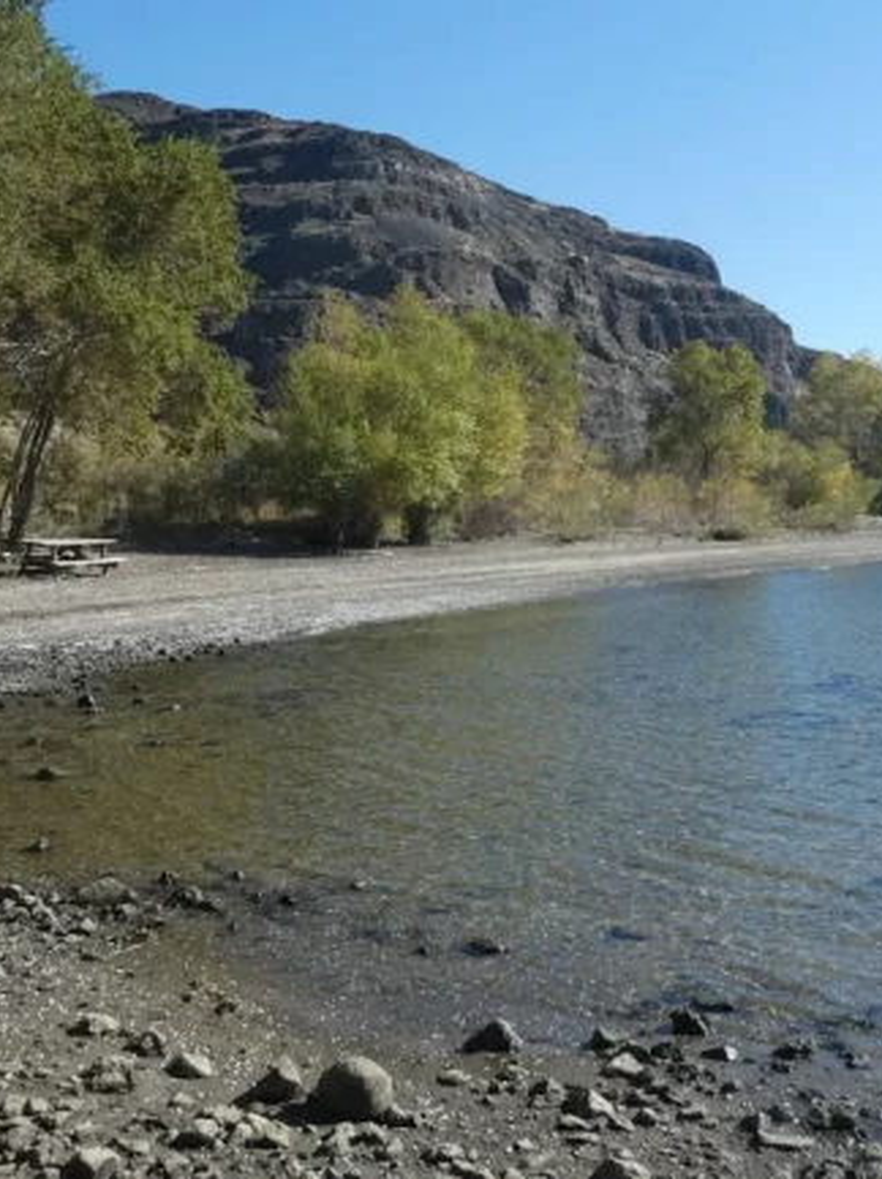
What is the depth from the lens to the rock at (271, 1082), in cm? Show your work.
Edge pixels: (241, 1094), (303, 1093)
Physical size across the view ≈ 28.3 cm
Size in the image = √((303 − 241)² + (1094 − 1093)²) = 62 px
Focal length ≈ 1260 px
Distance from the camera = focal length × physical size / size in the image = 1260 × 28.3 / 62 = 575.1 cm
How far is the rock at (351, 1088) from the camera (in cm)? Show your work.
Edge pixels: (307, 1098), (395, 1097)
Physical size across the view ≈ 38.9 cm
Size in the image = √((395 − 307)² + (1098 − 1097)²) = 88 px
Distance from the camera = focal length × physical size / size in the image = 1260 × 38.9 / 88 = 557.0 cm
